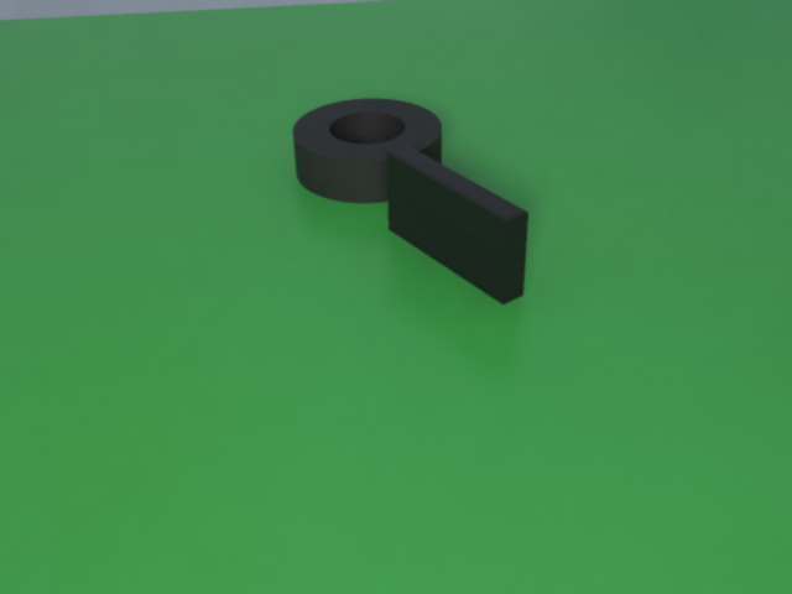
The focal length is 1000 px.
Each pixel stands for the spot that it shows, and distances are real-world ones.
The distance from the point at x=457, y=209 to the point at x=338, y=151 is 7.8 cm.
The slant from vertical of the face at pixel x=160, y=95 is 90 deg.
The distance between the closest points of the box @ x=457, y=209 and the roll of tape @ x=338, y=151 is 2.0 cm.
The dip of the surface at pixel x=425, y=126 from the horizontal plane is 0 deg.
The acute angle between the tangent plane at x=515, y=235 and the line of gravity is 0 deg.
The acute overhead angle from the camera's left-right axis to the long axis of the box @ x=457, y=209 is 53 deg.
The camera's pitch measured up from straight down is 56 deg.
